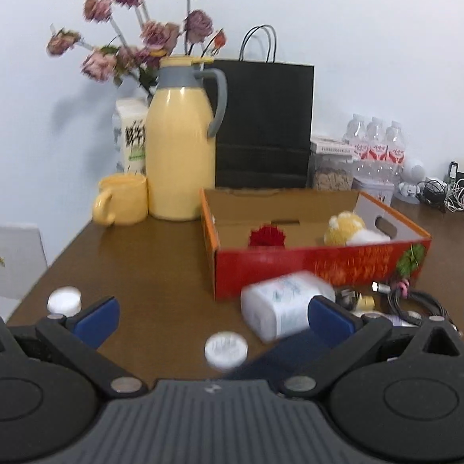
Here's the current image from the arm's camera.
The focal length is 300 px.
Working rightmost-first in the camera view, which should be grasped before the other, the yellow mug or the white bottle seen at (395, 141)?
the white bottle
If the yellow jug is ranked as more distant from the camera than the white cap seen at (226, 349), is that ranking correct or wrong?
correct
In a 1x2 grid whose cells are indexed by decreasing x, which cell contains the yellow mug, column 1 or column 0?
column 1
Drawing a vertical line through the white bottle seen at (395, 141), how many of the white cap seen at (226, 349) and the white bottle seen at (395, 141) lie strictly to its left in the picture: none or one?
one
Which would a lidar pulse from the camera bounce back from later: the white cap seen at (226, 349) or the white bottle seen at (395, 141)?
the white bottle
